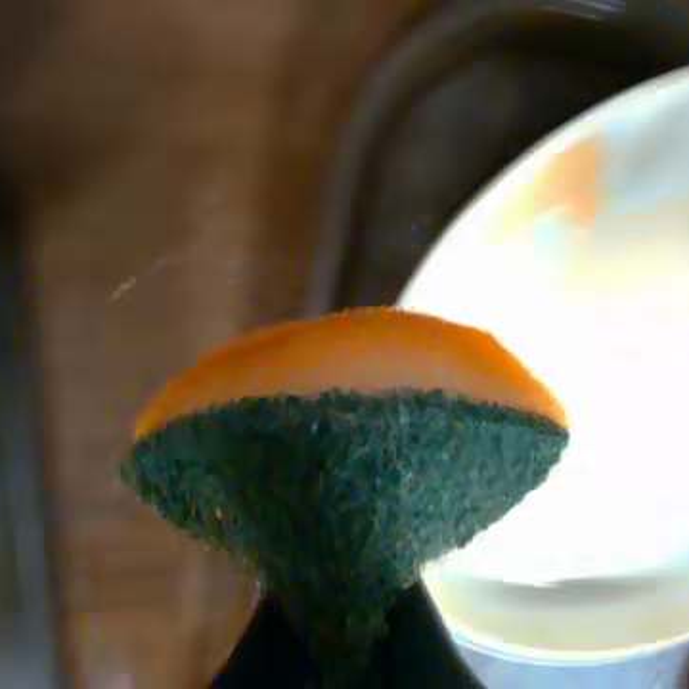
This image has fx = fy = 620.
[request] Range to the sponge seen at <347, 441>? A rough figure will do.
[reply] ~7 centimetres
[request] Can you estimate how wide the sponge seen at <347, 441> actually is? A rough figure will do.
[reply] ~4 centimetres
